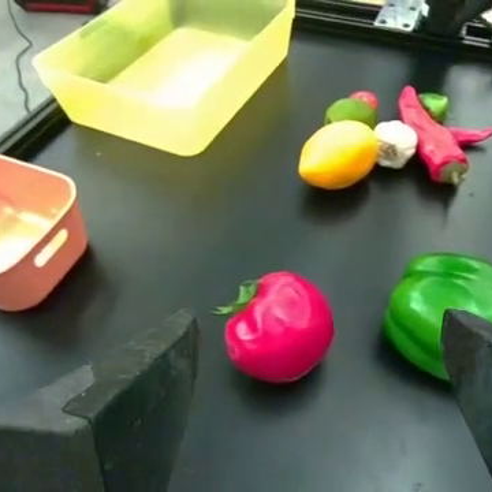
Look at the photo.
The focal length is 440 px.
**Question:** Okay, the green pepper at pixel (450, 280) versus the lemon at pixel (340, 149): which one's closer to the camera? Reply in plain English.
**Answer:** Looking at the green pepper at pixel (450, 280) and the lemon at pixel (340, 149), what sits nearer the lens is the green pepper.

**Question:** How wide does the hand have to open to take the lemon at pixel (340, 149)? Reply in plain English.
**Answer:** The breadth of the lemon at pixel (340, 149) is about 6.6cm.

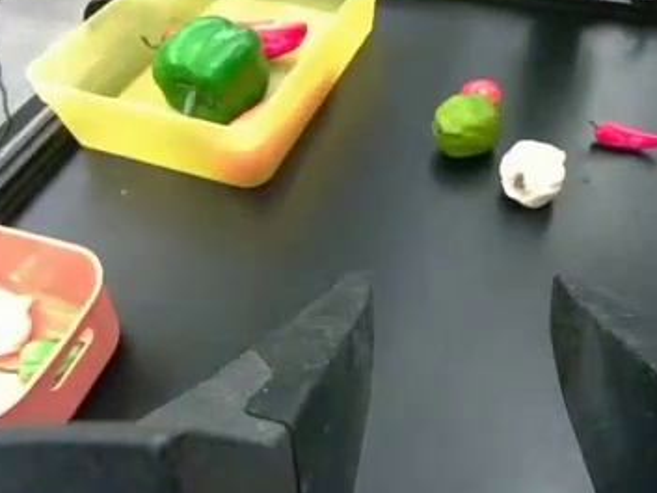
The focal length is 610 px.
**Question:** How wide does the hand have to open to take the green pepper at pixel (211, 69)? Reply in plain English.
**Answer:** The breadth of the green pepper at pixel (211, 69) is about 8.2cm.

